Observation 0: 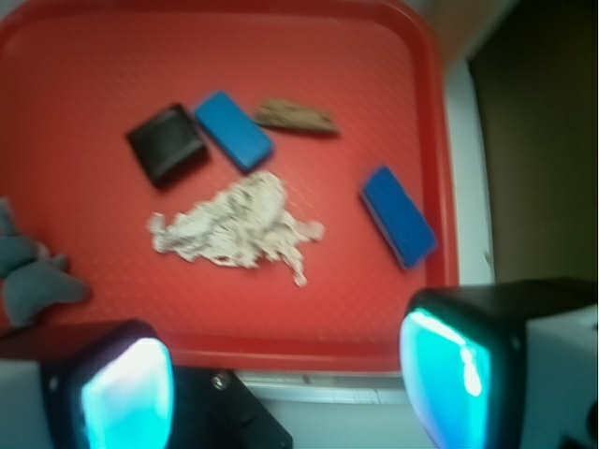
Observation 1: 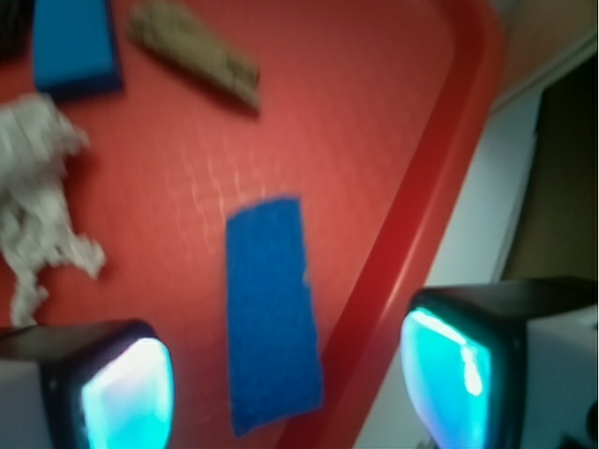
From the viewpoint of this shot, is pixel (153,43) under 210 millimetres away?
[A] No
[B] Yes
[B] Yes
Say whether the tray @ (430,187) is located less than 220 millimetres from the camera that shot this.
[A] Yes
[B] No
[A] Yes
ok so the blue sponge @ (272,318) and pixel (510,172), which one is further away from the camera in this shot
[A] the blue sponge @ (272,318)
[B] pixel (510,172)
[B] pixel (510,172)
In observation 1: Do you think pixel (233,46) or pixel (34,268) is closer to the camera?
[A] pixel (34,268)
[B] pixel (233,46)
[A] pixel (34,268)
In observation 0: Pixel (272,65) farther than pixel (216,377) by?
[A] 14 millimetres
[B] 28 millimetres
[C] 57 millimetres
[C] 57 millimetres
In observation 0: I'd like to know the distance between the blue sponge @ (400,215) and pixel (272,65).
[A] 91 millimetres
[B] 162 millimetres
[B] 162 millimetres
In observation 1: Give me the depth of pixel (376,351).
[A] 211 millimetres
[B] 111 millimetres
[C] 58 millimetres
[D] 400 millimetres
[B] 111 millimetres
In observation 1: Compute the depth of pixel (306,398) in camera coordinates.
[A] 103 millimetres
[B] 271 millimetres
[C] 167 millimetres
[A] 103 millimetres
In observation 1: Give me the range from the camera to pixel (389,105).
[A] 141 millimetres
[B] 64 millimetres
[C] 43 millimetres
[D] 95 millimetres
[A] 141 millimetres
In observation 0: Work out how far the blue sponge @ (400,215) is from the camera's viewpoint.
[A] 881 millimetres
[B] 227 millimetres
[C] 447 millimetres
[B] 227 millimetres
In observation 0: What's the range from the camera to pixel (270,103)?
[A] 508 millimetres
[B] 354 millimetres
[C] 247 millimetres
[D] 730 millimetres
[C] 247 millimetres
